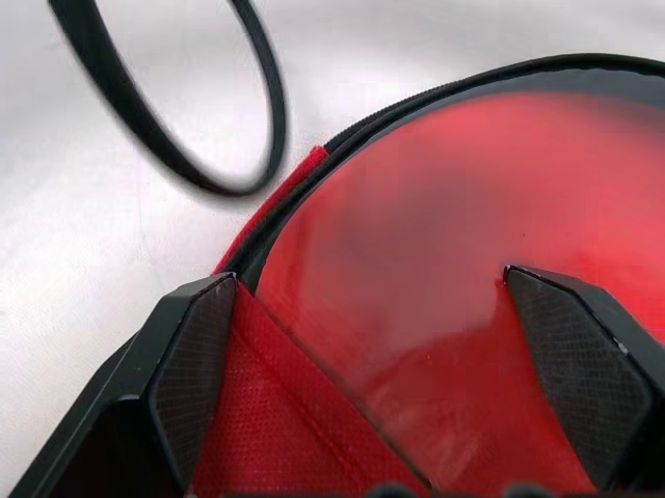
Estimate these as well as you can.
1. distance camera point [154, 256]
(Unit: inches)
Roughly 5.5 inches from the viewpoint.
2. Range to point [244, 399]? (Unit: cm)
The camera is 8.6 centimeters from point [244, 399].
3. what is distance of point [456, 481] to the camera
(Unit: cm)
Its depth is about 8.1 centimeters.
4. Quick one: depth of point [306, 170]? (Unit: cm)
Looks like 11.5 centimeters.
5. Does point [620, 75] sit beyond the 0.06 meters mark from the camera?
Yep.
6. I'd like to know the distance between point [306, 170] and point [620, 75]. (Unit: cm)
Close to 11.1 centimeters.
